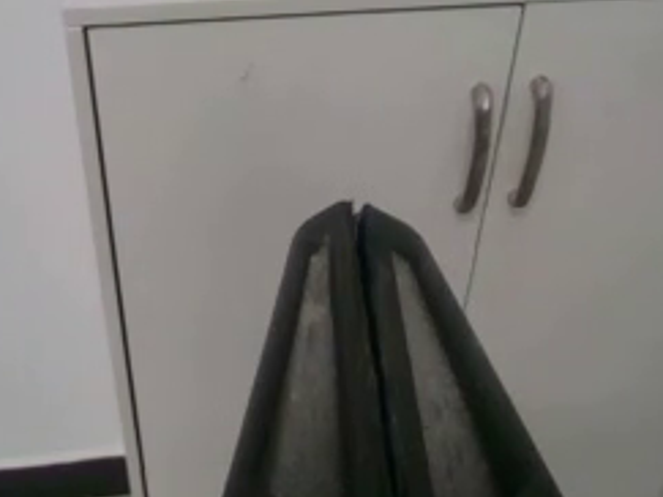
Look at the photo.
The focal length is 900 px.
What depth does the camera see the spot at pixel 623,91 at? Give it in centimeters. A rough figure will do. about 65 centimeters
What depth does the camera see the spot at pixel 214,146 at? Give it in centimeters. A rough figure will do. about 60 centimeters
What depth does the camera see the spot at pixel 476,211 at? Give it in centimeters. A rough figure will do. about 69 centimeters
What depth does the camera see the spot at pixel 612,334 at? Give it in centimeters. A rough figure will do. about 82 centimeters
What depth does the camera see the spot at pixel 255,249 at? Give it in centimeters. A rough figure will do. about 66 centimeters
